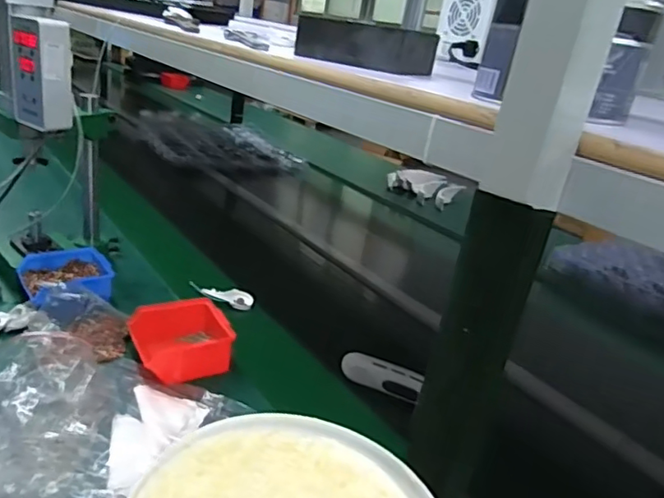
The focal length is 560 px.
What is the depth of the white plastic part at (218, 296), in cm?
102.7
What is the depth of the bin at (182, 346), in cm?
83.7
